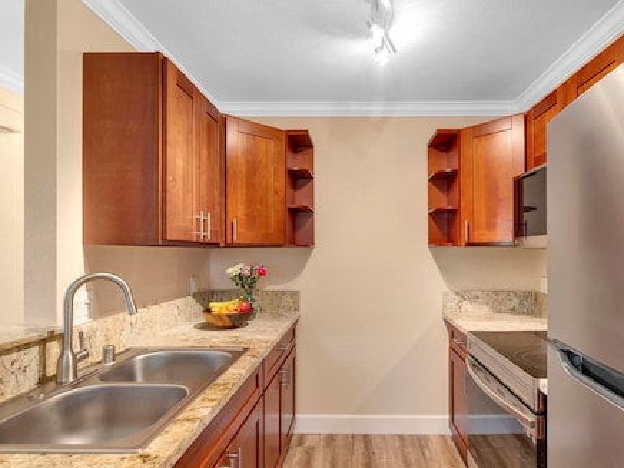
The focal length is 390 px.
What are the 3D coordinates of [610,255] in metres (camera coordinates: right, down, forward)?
(0.59, 0.04, 0.71)

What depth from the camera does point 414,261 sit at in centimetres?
298

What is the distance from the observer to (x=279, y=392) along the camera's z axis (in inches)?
92.8

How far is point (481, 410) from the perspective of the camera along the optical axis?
1.86 metres

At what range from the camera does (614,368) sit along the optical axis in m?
0.68

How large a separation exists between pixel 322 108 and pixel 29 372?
2457 millimetres

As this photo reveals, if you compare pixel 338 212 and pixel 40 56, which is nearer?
pixel 40 56

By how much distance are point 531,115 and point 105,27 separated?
7.47 feet

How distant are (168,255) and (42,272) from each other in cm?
92

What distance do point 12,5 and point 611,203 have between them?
106 inches

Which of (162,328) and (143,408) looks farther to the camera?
(162,328)

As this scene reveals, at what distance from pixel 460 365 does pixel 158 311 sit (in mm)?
1922

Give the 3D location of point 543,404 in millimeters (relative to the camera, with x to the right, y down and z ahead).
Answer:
(791, 582, 1220)

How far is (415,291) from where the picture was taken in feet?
9.72

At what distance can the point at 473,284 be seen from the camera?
290cm

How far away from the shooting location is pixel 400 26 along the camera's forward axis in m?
2.07

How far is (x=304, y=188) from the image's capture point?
10.3ft

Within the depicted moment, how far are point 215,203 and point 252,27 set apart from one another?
0.96m

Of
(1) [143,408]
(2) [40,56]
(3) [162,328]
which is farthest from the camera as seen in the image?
(3) [162,328]

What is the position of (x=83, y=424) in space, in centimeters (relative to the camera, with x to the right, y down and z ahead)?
(-77, 66, 140)

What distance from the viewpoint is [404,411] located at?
290 cm

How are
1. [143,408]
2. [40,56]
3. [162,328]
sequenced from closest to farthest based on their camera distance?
[143,408] → [40,56] → [162,328]

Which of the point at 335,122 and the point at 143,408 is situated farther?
the point at 335,122
